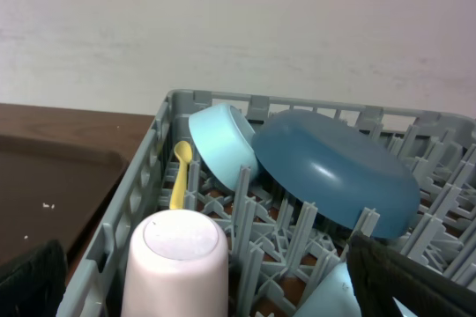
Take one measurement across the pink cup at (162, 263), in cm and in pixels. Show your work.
Real size ≈ 5.5 cm
Endpoints: (128, 263), (227, 263)
Size in the image = 227 - 128 = 99 px
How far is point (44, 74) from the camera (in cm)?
59.5
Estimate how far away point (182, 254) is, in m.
0.15
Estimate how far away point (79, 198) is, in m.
0.37
